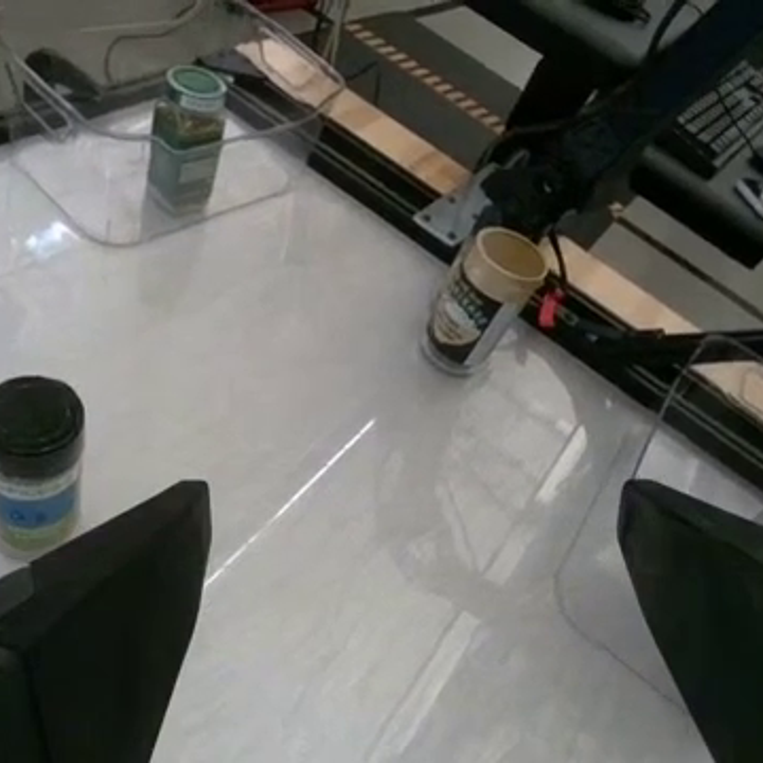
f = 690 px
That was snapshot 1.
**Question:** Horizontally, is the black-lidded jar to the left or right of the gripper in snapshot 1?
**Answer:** left

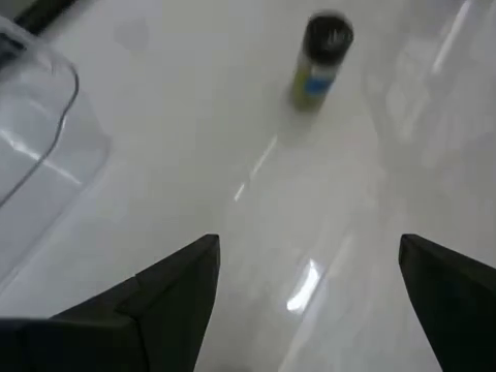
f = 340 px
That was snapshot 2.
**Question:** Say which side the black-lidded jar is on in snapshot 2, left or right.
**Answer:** right

